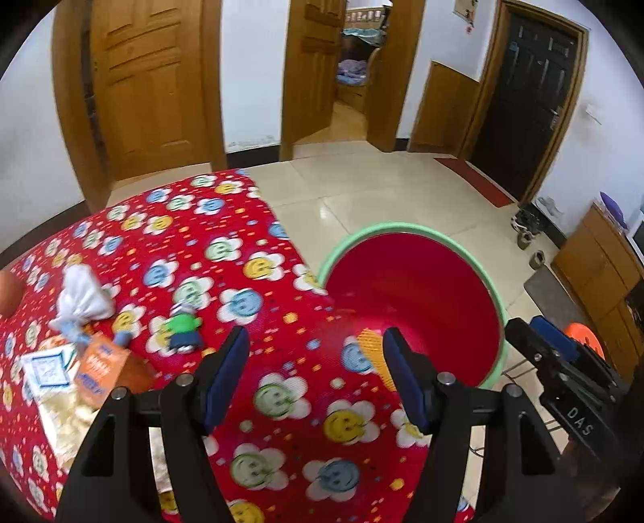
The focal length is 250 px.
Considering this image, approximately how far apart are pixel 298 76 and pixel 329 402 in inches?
60.87

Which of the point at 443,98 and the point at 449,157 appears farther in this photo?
the point at 449,157

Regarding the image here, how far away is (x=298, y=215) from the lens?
118.8cm

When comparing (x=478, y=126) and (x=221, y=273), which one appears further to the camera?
(x=478, y=126)

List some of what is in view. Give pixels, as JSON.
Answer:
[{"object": "orange carton", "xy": [100, 371]}, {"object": "crumpled white tissue", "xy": [82, 299]}, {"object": "white printed packet", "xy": [46, 367]}]

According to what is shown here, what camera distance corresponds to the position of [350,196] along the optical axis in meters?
1.341

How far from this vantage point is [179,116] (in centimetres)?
115.6

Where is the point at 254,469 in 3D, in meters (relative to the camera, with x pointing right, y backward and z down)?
(-0.043, -0.119, 0.135)

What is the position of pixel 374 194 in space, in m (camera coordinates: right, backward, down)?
(0.327, -1.385, -0.424)

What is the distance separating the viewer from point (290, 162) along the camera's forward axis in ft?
5.055

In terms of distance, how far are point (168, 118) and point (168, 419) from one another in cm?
171.8

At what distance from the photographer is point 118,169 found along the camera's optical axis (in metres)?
1.227

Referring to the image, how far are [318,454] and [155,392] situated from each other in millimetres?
121

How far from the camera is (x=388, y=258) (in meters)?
0.345

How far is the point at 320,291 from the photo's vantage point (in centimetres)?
22.5

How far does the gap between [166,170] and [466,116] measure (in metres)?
2.657

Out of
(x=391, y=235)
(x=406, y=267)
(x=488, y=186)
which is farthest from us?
(x=488, y=186)

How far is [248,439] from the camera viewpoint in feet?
0.439
